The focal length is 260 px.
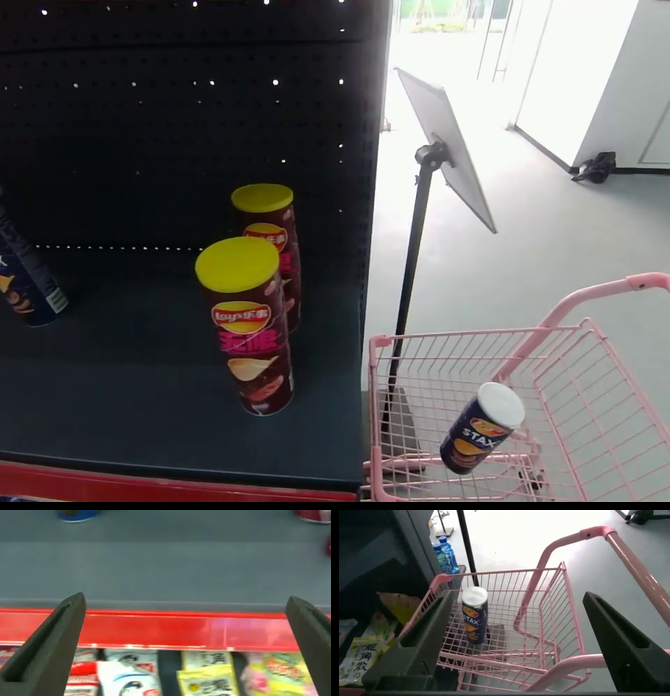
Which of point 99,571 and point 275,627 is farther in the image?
point 99,571

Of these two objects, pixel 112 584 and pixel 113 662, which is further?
pixel 113 662

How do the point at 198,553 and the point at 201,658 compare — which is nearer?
the point at 198,553

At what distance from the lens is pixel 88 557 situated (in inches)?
12.53

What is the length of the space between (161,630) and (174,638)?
15mm

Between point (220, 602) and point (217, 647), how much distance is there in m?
0.045

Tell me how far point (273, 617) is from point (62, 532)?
0.298 meters

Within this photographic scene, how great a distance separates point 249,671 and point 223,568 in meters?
0.373

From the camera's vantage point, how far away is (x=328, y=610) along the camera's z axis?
9.70 inches

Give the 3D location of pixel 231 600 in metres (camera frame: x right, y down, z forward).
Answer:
(0.063, -0.002, 0.251)

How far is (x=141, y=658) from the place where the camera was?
65.9 centimetres

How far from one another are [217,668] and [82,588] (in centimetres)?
45.9

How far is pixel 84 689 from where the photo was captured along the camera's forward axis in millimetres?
589

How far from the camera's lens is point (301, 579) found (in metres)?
0.279

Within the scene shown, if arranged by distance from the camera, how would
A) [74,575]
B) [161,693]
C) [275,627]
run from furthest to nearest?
[161,693] > [74,575] > [275,627]

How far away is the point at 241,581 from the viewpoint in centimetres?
27.6

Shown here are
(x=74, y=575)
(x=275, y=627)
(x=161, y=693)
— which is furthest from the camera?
(x=161, y=693)

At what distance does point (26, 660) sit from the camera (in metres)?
0.087

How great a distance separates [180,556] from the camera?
315 millimetres

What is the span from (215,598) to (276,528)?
0.184 metres

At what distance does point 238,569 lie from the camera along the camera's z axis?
0.293 meters

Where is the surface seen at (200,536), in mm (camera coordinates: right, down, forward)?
(47, -88, 352)

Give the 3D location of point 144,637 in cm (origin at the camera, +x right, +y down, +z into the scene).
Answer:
(-2.0, 3.4, 25.3)
